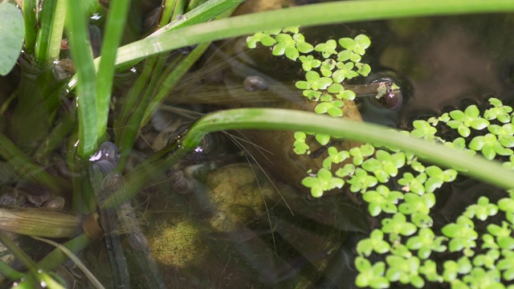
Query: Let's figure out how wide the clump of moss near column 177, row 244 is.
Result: That'd be about 1.7 cm.
